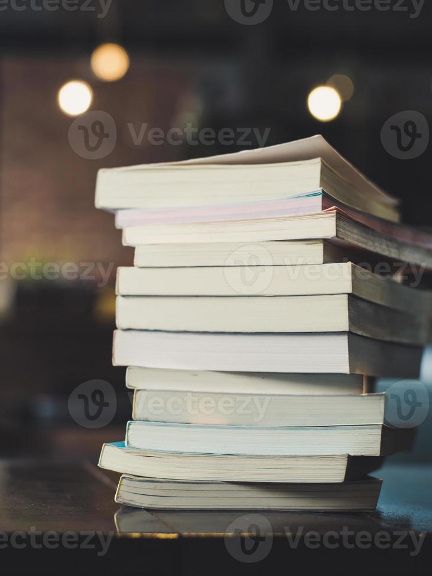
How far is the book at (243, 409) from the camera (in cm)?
76.1
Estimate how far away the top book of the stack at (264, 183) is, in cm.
79.3
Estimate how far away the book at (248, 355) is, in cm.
76.1
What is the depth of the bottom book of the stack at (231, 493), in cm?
76.5
